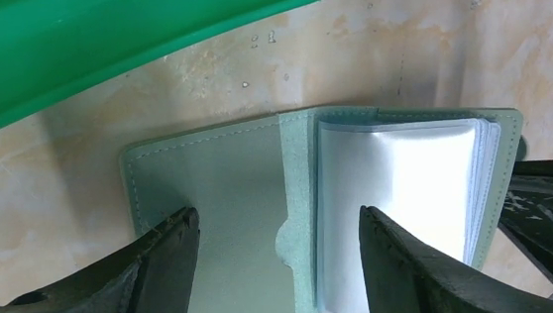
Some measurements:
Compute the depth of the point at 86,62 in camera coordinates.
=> 8.8 centimeters
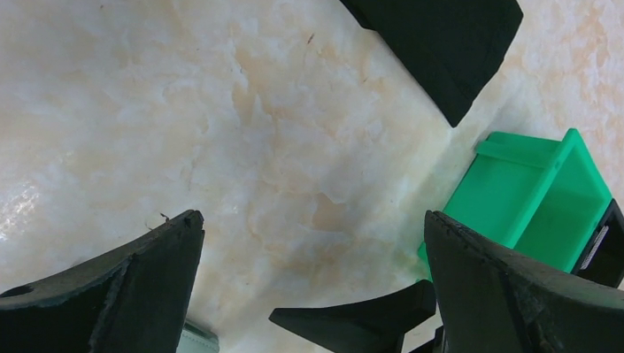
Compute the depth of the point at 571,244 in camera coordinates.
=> 36.9 centimeters
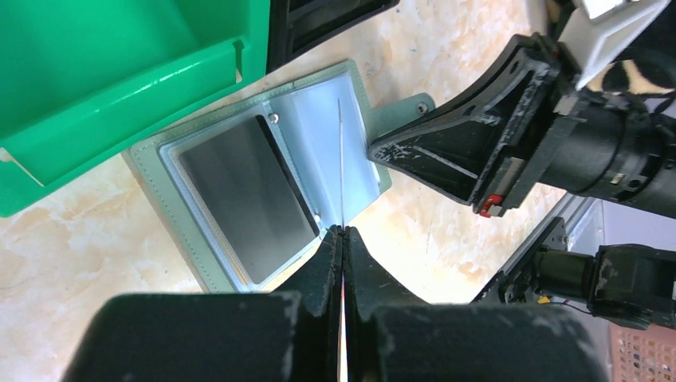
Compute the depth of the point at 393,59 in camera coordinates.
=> 28.0 centimeters
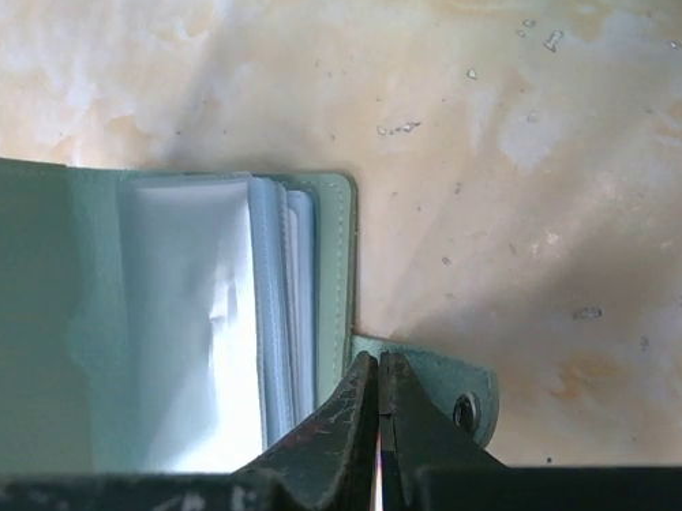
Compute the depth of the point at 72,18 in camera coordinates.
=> 20.4 centimeters
